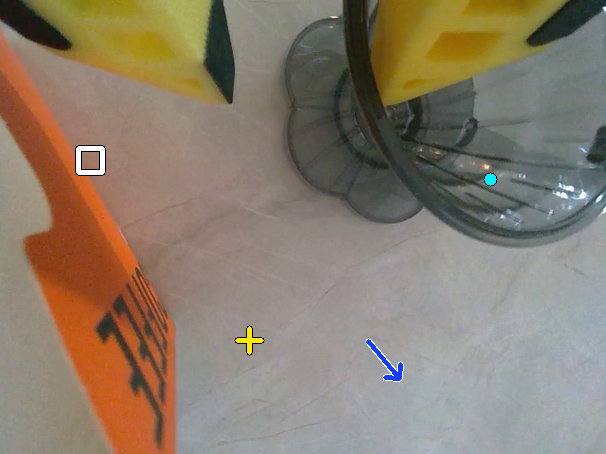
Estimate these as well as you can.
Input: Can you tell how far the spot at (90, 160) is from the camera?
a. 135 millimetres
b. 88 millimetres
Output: a
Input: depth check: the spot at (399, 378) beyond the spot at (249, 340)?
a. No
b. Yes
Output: b
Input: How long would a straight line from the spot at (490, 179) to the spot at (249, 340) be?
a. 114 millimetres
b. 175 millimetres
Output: a
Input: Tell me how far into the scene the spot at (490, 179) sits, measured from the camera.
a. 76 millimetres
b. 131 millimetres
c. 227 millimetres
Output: b
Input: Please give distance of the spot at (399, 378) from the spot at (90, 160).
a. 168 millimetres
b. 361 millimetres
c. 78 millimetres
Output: a
